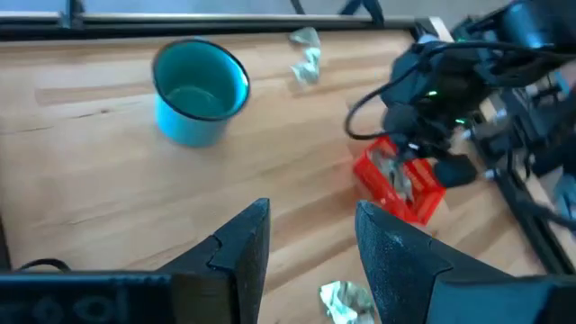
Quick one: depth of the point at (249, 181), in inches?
~16.7 in.

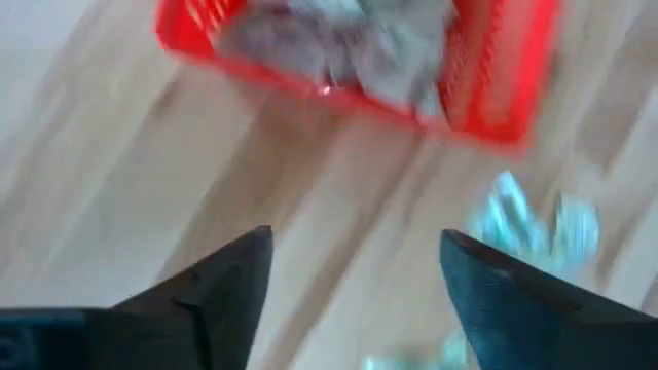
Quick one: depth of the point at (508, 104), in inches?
~5.9 in.

